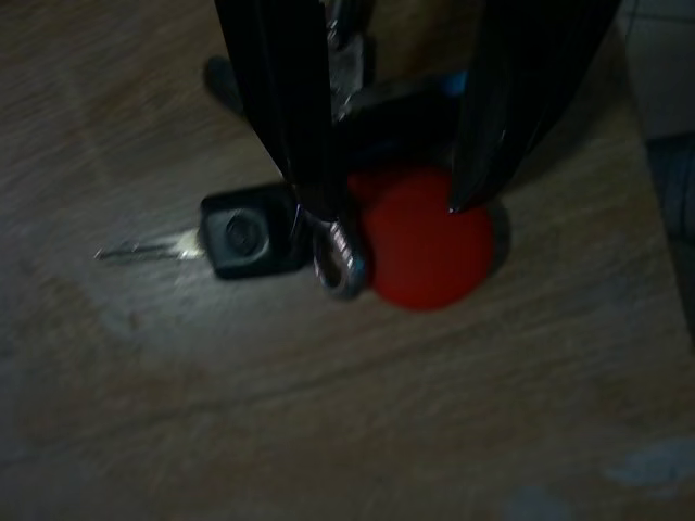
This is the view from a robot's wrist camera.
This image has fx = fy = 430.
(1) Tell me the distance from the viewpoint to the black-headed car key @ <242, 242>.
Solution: 5.0 in
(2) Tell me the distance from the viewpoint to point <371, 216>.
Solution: 4.5 in
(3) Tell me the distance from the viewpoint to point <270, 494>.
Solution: 6.6 in
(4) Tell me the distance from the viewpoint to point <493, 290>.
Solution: 5.6 in
